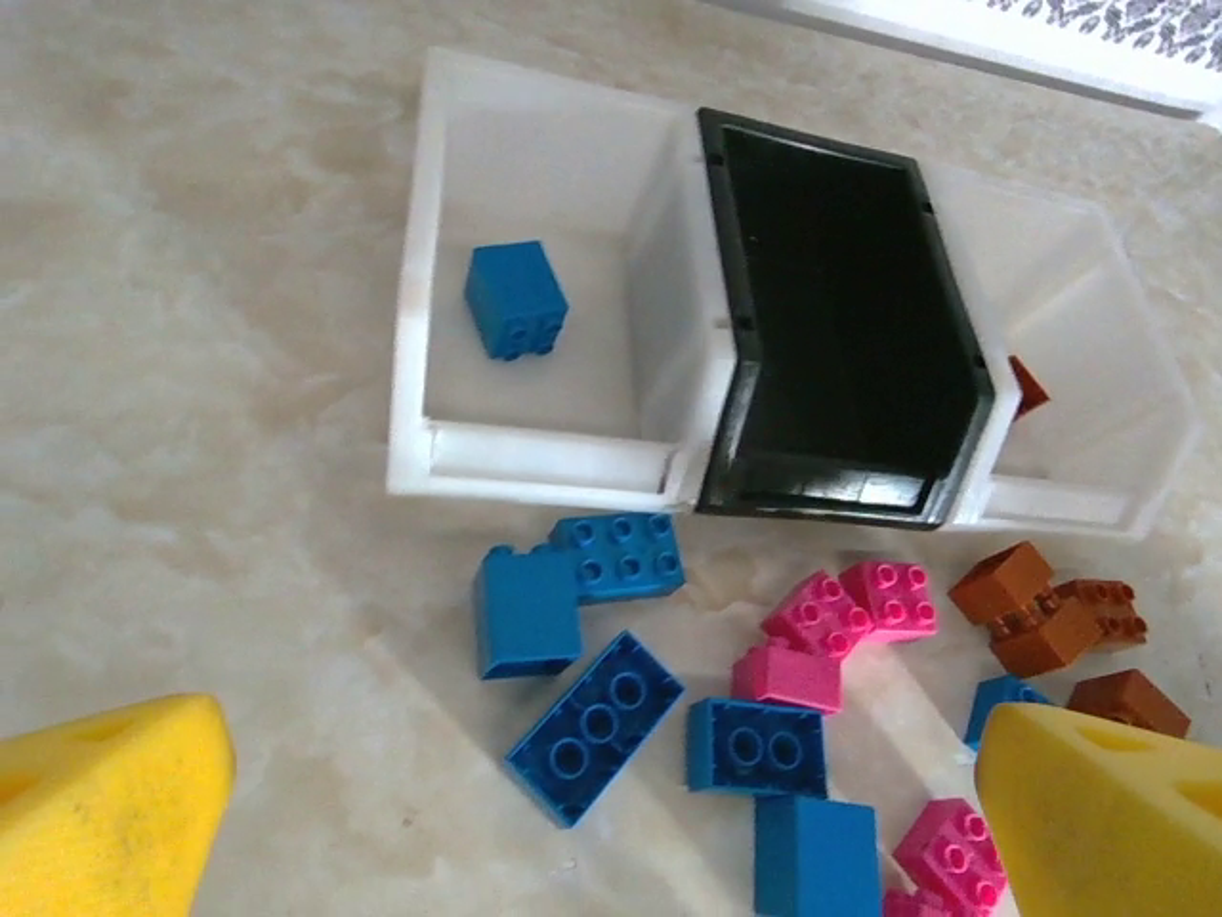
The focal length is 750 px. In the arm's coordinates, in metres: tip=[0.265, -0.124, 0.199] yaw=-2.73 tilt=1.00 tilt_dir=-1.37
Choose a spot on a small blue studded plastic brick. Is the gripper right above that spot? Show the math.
Small blue studded plastic brick: at (516, 297)
Going straight down, the gripper lands at: (423, 829)
Offset right in the image ~ 0.010 m
Offset up in the image ~ 0.203 m
Image right, in the arm's axes = (cos(yaw), sin(yaw)) = (cos(-2.73), sin(-2.73)) = (-0.916, -0.400)
Image up, in the arm's axes = (-sin(yaw), cos(yaw)) = (0.400, -0.916)
Move = offset right * image right + offset up * image up = 0.010 * (-0.916, -0.400) + 0.203 * (0.400, -0.916) = (0.072, -0.190) m
Target = tip + move = (0.265, -0.124) + (0.072, -0.190) = (0.337, -0.314) m
Length of the move = sqrt(0.072**2 + (-0.190)**2) = 0.203 m
Lined up (within 0.02 m)? 0.203 >= 0.02, so no
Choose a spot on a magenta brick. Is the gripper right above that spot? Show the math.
Magenta brick: at (774, 673)
Going straight down, the gripper lands at: (423, 829)
Offset right in the image ~ 0.118 m
Offset up in the image ~ 0.054 m
Image right, in the arm's axes = (cos(yaw), sin(yaw)) = (cos(-2.73), sin(-2.73)) = (-0.916, -0.400)
Image up, in the arm's axes = (-sin(yaw), cos(yaw)) = (0.400, -0.916)
Move = offset right * image right + offset up * image up = 0.118 * (-0.916, -0.400) + 0.054 * (0.400, -0.916) = (-0.086, -0.097) m
Target = tip + move = (0.265, -0.124) + (-0.086, -0.097) = (0.179, -0.221) m
Length of the move = sqrt((-0.086)**2 + (-0.097)**2) = 0.130 m
Lined up (within 0.02 m)? 0.130 >= 0.02, so no
